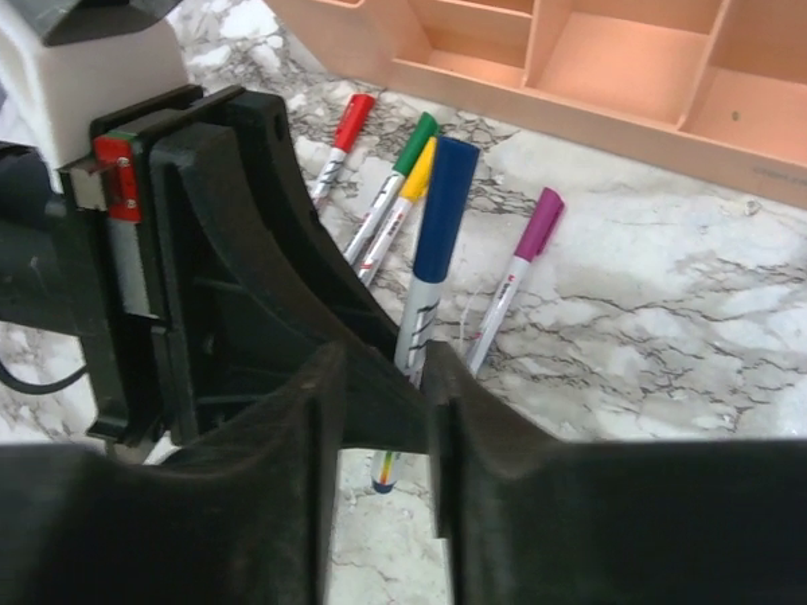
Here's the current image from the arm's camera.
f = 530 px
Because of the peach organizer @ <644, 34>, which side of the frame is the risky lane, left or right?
right
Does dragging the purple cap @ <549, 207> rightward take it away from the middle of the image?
yes
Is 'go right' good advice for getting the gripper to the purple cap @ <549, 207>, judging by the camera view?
yes
